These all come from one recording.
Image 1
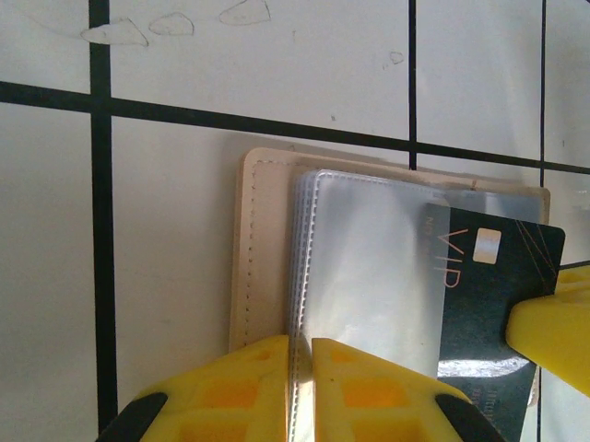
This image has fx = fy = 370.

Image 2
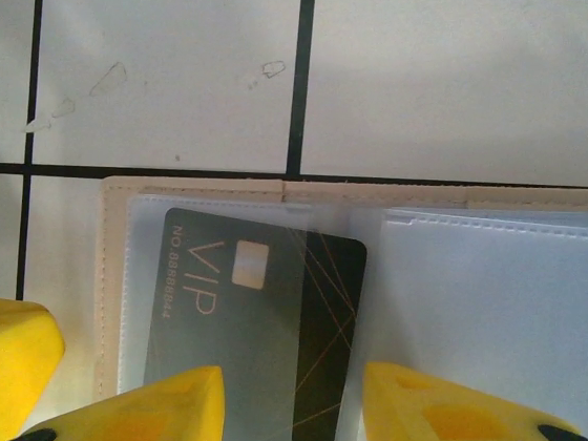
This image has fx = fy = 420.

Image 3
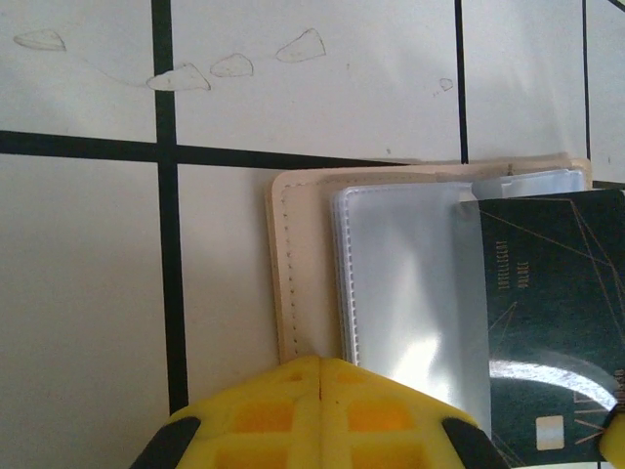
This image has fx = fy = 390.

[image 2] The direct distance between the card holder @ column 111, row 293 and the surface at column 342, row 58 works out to 9.7cm.
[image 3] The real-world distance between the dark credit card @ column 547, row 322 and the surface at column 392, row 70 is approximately 9.0cm.
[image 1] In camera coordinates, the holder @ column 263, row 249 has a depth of 9.6cm.
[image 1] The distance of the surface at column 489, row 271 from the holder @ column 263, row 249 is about 7.7cm.
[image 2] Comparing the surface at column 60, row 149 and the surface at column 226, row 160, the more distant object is the surface at column 60, row 149.
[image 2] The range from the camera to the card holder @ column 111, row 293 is 12.7cm.
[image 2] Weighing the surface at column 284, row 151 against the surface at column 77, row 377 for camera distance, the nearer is the surface at column 284, row 151.
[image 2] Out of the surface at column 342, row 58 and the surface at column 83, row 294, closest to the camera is the surface at column 342, row 58.
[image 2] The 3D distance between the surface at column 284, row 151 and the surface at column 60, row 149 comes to 8.1cm.
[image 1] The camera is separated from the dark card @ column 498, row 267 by 12.0cm.
